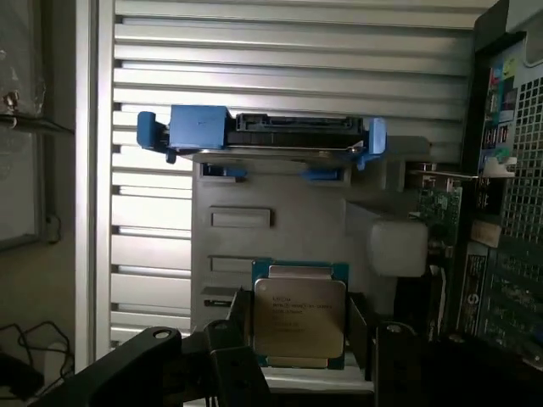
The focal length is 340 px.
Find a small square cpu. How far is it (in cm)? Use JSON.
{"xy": [299, 309], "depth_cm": 14.0}
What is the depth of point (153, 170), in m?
0.321
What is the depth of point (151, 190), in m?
0.323
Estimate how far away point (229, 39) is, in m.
0.306
